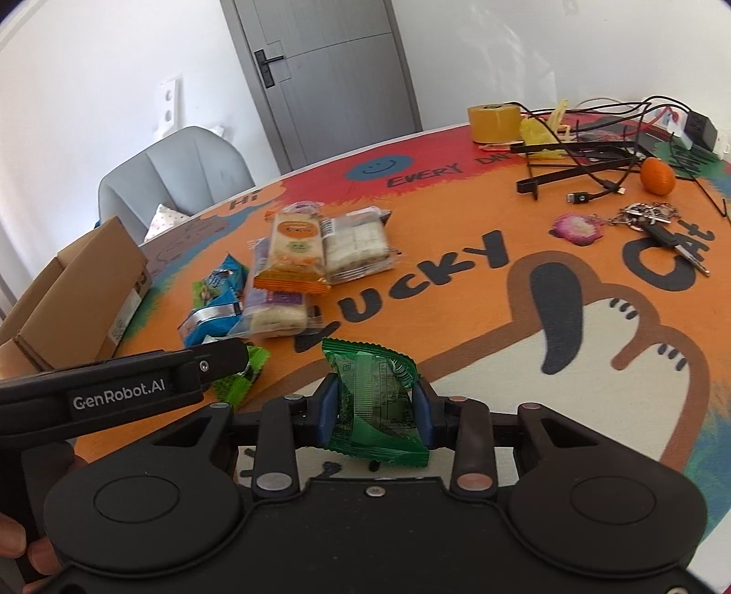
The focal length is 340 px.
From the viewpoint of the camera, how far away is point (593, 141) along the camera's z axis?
354 millimetres

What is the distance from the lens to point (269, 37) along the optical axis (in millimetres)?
1326

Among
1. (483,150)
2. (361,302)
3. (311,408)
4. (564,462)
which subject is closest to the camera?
(564,462)

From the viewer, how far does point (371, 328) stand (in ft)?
0.703

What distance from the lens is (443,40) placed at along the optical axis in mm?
1082

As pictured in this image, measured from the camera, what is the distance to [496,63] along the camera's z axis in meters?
0.855

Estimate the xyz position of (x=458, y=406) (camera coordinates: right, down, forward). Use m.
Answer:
(0.024, 0.030, 0.094)

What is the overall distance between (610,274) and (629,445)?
0.124 meters

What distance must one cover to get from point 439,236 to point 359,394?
0.185m

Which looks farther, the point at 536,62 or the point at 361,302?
the point at 536,62

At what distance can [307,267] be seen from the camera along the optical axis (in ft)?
0.693

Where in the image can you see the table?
(571, 411)

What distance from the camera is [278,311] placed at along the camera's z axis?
0.211 m

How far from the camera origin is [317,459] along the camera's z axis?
0.154 meters

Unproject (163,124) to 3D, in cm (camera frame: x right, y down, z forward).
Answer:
(-113.6, -94.5, 138.6)

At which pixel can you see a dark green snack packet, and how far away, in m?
(374, 402), 0.124 m

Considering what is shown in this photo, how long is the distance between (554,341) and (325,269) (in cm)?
15.7

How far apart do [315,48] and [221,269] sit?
1769mm

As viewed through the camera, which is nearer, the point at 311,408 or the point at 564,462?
the point at 564,462
